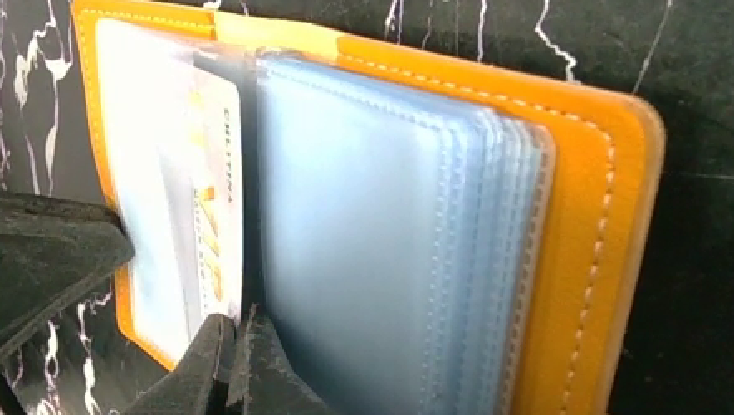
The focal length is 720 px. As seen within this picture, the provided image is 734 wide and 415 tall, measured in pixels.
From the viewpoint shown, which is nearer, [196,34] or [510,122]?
[510,122]

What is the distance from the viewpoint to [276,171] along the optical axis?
0.423 ft

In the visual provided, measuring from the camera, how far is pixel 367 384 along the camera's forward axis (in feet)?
0.389

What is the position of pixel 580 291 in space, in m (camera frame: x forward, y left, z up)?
(0.092, -0.026, -0.010)

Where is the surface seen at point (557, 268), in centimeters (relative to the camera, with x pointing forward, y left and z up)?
(9.4, -2.4, -0.8)

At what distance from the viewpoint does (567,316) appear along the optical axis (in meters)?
0.094

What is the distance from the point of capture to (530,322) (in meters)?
0.099

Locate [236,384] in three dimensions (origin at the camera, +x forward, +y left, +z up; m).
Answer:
(0.102, 0.019, -0.026)

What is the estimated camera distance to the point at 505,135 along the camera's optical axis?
0.299 feet

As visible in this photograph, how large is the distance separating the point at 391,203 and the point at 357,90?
1.8 centimetres

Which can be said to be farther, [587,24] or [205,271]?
[205,271]

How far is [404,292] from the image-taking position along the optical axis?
107 millimetres

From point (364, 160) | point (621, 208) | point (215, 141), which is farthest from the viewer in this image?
point (215, 141)

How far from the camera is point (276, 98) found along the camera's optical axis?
0.411ft

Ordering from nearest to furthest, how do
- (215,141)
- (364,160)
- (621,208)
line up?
(621,208)
(364,160)
(215,141)

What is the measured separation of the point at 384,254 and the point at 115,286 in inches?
5.13

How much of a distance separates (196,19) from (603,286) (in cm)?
10.2

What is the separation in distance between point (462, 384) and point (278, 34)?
2.82 inches

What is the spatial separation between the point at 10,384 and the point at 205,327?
0.928 feet

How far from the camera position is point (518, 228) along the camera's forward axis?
0.094m

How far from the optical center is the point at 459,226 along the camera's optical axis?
9.6 centimetres

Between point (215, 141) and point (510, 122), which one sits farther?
point (215, 141)
